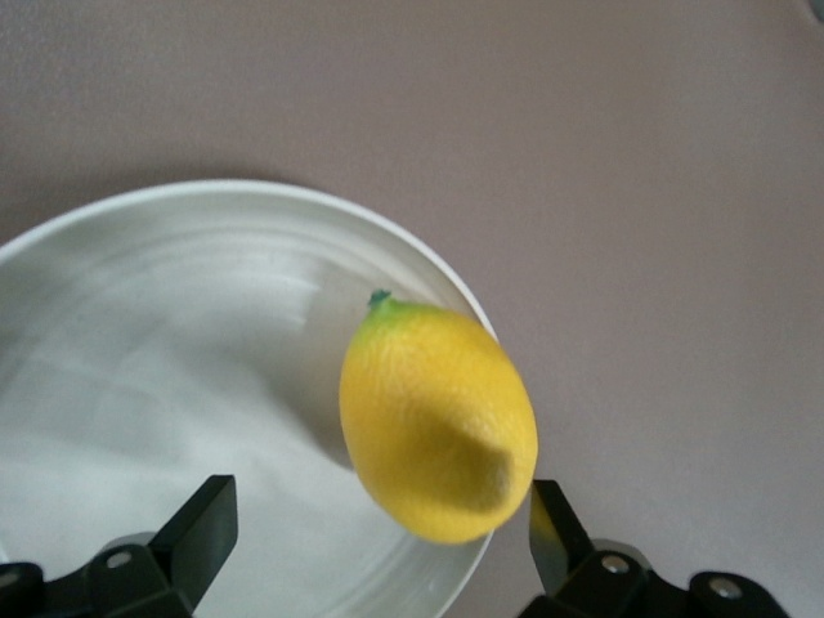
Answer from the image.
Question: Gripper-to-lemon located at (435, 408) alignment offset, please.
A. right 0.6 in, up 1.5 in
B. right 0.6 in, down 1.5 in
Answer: A. right 0.6 in, up 1.5 in

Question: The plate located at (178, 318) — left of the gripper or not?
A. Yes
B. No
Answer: A. Yes

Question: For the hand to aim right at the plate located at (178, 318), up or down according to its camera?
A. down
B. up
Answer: B. up

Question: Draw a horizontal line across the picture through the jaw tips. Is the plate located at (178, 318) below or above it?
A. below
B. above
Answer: B. above

